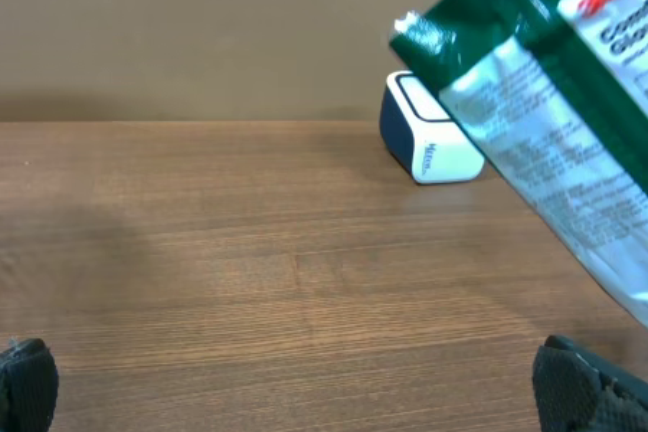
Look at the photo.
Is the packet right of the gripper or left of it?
right
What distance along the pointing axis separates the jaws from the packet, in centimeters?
approximately 14 cm
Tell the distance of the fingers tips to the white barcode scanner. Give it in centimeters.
approximately 41 cm
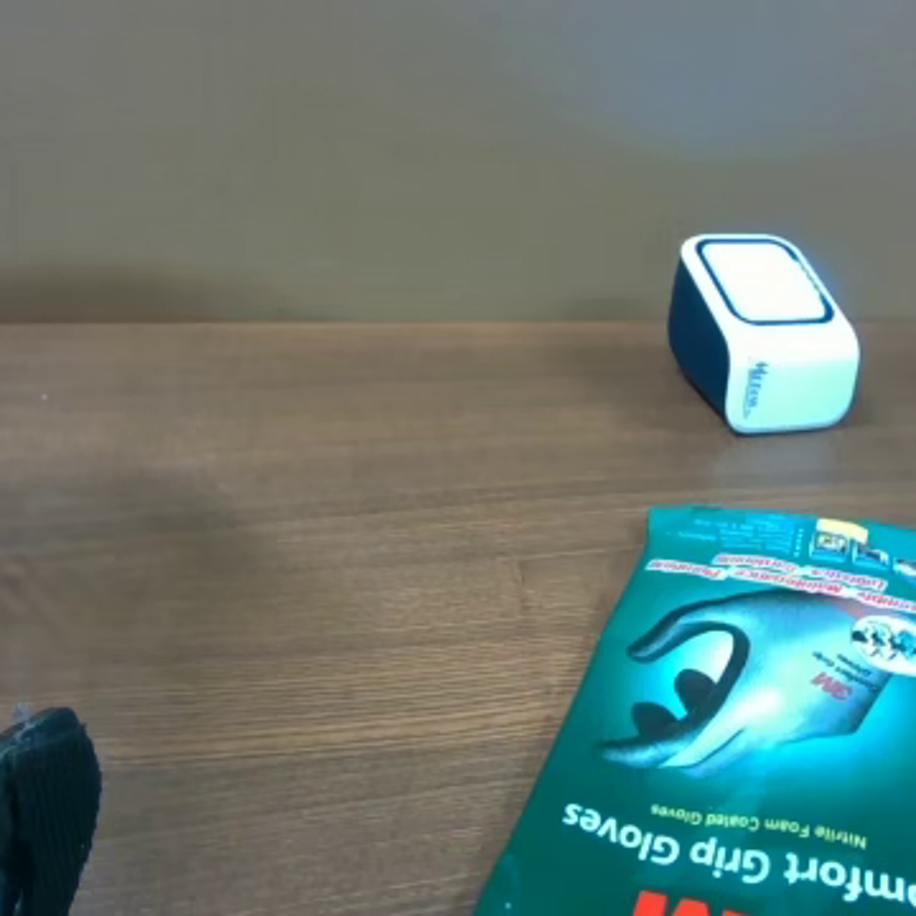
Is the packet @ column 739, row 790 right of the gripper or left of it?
right
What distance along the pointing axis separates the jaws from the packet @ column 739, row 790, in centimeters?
approximately 12 cm
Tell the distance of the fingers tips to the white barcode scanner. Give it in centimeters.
approximately 42 cm
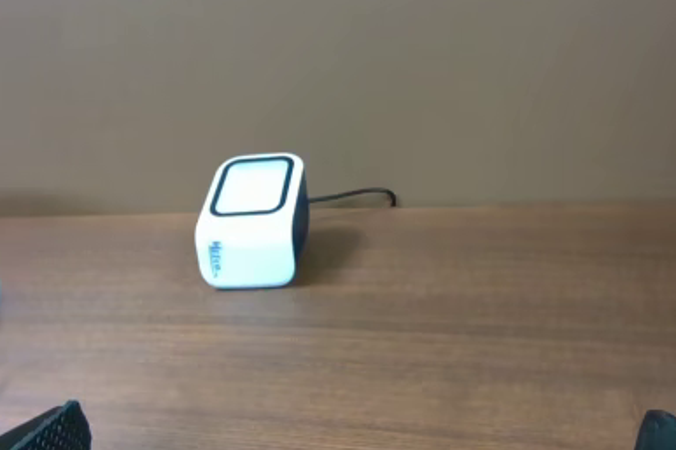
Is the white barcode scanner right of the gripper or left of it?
left
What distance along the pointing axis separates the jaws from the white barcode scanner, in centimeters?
approximately 38 cm
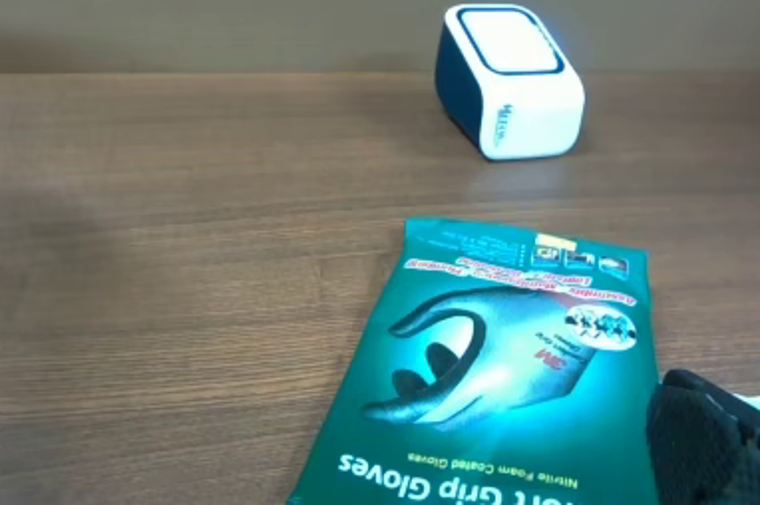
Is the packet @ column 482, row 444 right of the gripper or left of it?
right
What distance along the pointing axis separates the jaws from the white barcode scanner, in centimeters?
approximately 39 cm
